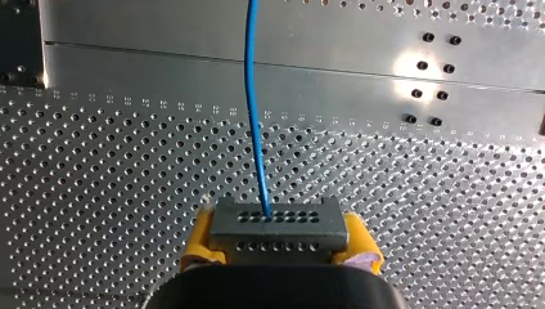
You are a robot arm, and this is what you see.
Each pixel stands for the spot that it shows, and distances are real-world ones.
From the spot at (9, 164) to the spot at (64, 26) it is 17.9 cm.
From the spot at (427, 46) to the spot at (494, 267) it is 30.5 cm.
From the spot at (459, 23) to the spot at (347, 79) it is 13.1 cm.
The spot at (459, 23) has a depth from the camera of 42.0 cm.
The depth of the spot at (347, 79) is 43.7 cm.
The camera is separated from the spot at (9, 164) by 46.2 cm.
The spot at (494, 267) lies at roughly 51.5 cm from the camera.
